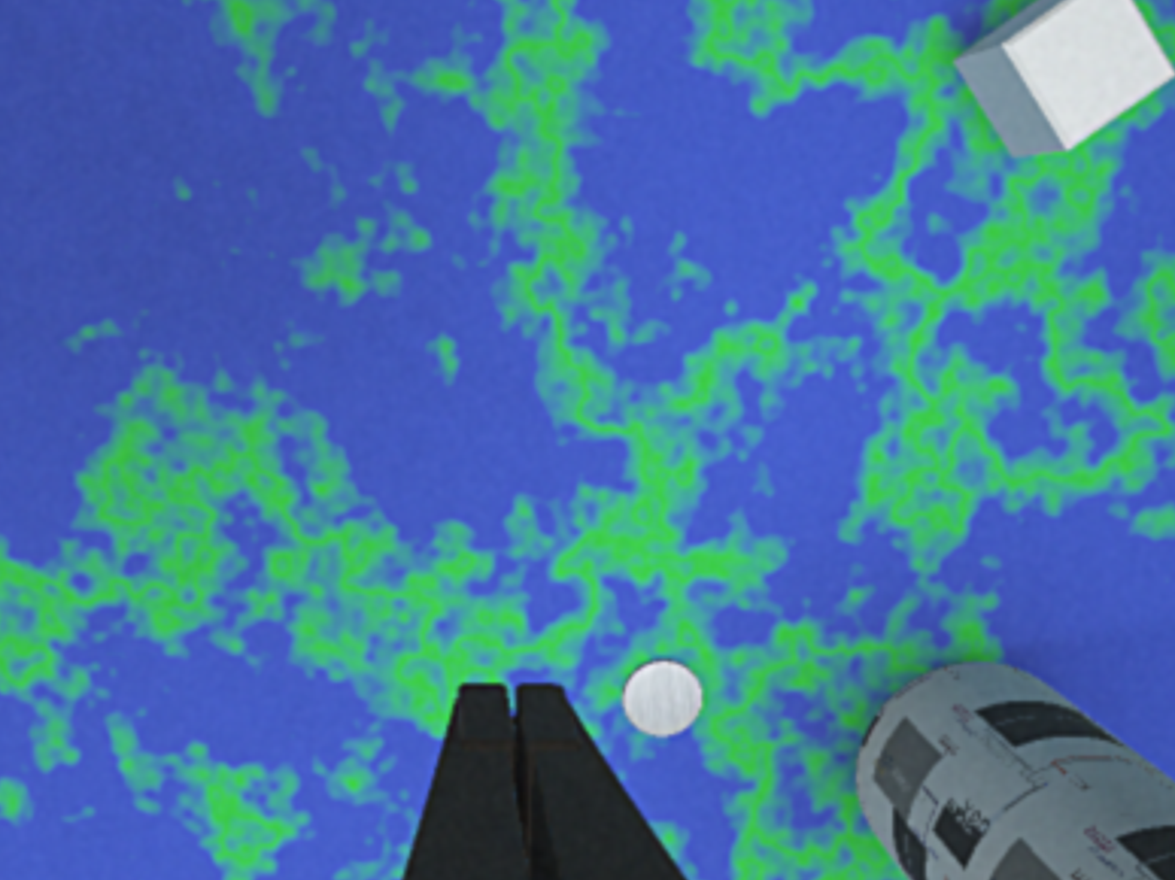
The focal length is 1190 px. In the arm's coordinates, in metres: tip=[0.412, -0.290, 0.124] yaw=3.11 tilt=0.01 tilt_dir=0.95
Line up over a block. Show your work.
Block: at (1064, 65)
Where the gripper would land: (477, 508)
Gap right in the picture ≈ 0.112 m
Gap up in the picture ≈ 0.096 m
Picture right, in the arm's axes = (cos(yaw), sin(yaw)) = (cos(3.11), sin(3.11)) = (-1.000, 0.032)
Picture up, in the arm's axes = (-sin(yaw), cos(yaw)) = (-0.032, -1.000)
Move = gap right * picture right + gap up * picture up = 0.112 * (-1.000, 0.032) + 0.096 * (-0.032, -1.000) = (-0.115, -0.092) m
Goal = tip + move = (0.412, -0.290) + (-0.115, -0.092) = (0.297, -0.382) m
Distance to move = sqrt((-0.115)^2 + (-0.092)^2) = 0.147 m
Already lined up (within 0.02 m)? 0.147 >= 0.02, so no
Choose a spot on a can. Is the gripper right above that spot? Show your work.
Can: at (1085, 851)
Where the gripper would land: (477, 508)
Gap right in the picture ≈ 0.100 m
Gap up in the picture ≈ -0.039 m
Picture right, in the arm's axes = (cos(yaw), sin(yaw)) = (cos(3.11), sin(3.11)) = (-1.000, 0.032)
Picture up, in the arm's axes = (-sin(yaw), cos(yaw)) = (-0.032, -1.000)
Move = gap right * picture right + gap up * picture up = 0.100 * (-1.000, 0.032) + (-0.039) * (-0.032, -1.000) = (-0.099, 0.042) m
Goal = tip + move = (0.412, -0.290) + (-0.099, 0.042) = (0.313, -0.248) m
Distance to move = sqrt((-0.099)^2 + 0.042^2) = 0.108 m
Lined up (within 0.02 m)? 0.108 >= 0.02, so no
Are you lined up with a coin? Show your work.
Coin: at (663, 696)
Where the gripper would land: (477, 508)
Gap right in the picture ≈ 0.044 m
Gap up in the picture ≈ -0.045 m
Picture right, in the arm's axes = (cos(yaw), sin(yaw)) = (cos(3.11), sin(3.11)) = (-1.000, 0.032)
Picture up, in the arm's axes = (-sin(yaw), cos(yaw)) = (-0.032, -1.000)
Move = gap right * picture right + gap up * picture up = 0.044 * (-1.000, 0.032) + (-0.045) * (-0.032, -1.000) = (-0.043, 0.046) m
Goal = tip + move = (0.412, -0.290) + (-0.043, 0.046) = (0.369, -0.244) m
Distance to move = sqrt((-0.043)^2 + 0.046^2) = 0.063 m
Lined up (within 0.02 m)? 0.063 >= 0.02, so no
